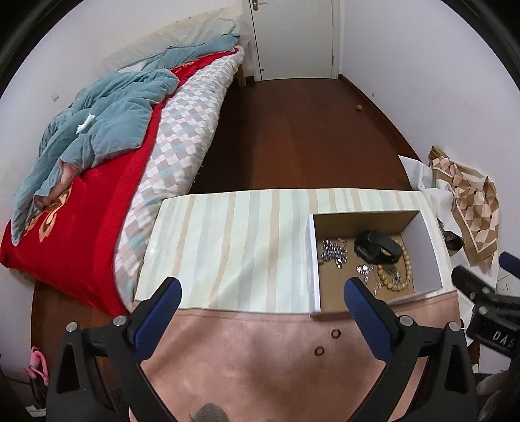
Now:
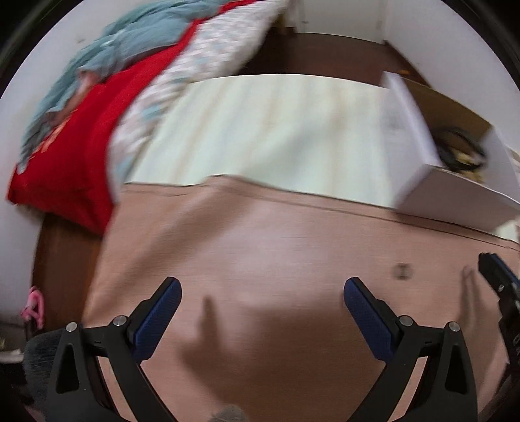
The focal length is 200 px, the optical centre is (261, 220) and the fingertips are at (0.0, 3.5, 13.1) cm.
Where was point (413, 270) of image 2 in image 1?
[326, 347]
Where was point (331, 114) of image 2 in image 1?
[270, 248]
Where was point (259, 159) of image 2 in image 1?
[222, 293]
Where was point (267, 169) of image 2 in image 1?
[228, 300]
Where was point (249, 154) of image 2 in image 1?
[214, 289]
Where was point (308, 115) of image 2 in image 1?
[254, 250]
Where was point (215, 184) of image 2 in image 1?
[196, 314]
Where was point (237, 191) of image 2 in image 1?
[211, 317]
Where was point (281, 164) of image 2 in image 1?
[237, 294]
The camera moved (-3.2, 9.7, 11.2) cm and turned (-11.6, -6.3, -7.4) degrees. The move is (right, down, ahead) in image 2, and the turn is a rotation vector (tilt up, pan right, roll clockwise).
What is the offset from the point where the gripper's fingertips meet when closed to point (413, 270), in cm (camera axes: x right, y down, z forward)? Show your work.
Same point in image 1: (326, 347)
Lens distortion: too large to triangulate
Estimated depth: about 12.8 cm
Right of the camera: about 12.8 cm
Down from the camera: about 4.2 cm
Offset = (right, down, depth) - fingertips = (12.8, 4.2, 12.8) - (0.0, 3.5, 13.1) = (12.8, 0.7, -0.3) cm
Between the fingers? no
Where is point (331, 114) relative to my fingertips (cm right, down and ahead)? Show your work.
Same point in image 1: (270, 248)
Lens distortion: too large to triangulate
Estimated depth: about 19.0 cm
Right of the camera: about 7.8 cm
Down from the camera: about -11.9 cm
Offset = (right, down, depth) - fingertips = (7.8, -11.9, 19.0) - (0.0, 3.5, 13.1) = (7.8, -15.4, 5.9) cm
Between the fingers? no
